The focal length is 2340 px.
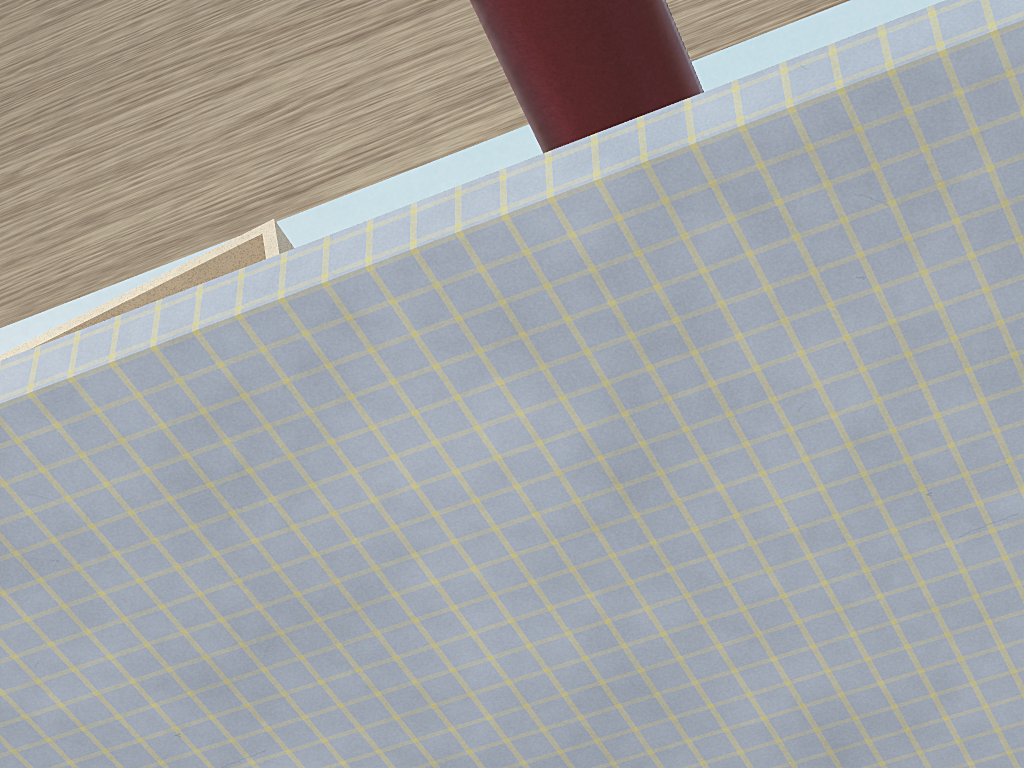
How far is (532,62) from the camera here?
1025mm

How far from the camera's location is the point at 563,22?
100.5 centimetres

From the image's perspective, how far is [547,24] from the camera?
1.01 m

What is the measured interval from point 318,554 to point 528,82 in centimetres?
37.0

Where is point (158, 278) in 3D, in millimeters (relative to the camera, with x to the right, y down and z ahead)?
(-236, -70, 1559)

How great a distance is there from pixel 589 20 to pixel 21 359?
0.39m

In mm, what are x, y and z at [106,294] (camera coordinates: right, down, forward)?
(-312, -69, 1800)

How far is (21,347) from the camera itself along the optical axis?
5.169 ft

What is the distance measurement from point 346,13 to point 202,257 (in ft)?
7.27

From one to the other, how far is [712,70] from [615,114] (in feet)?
2.08

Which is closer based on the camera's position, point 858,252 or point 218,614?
point 858,252

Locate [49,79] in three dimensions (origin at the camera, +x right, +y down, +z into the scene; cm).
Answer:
(-79.0, -52.0, 399.6)

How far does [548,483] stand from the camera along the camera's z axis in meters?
0.70

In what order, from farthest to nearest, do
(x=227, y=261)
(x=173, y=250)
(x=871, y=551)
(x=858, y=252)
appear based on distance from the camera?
(x=173, y=250) > (x=227, y=261) > (x=871, y=551) > (x=858, y=252)

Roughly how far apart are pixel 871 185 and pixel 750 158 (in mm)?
35

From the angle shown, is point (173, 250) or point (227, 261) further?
point (173, 250)

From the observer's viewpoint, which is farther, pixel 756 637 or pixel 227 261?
pixel 227 261

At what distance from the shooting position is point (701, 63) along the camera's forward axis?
166.5 centimetres

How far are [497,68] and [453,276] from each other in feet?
9.19

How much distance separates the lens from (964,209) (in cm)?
63.5

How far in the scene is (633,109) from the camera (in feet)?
3.41

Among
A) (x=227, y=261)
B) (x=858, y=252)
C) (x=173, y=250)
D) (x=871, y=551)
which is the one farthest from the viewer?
(x=173, y=250)

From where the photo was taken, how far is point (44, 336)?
1572 mm
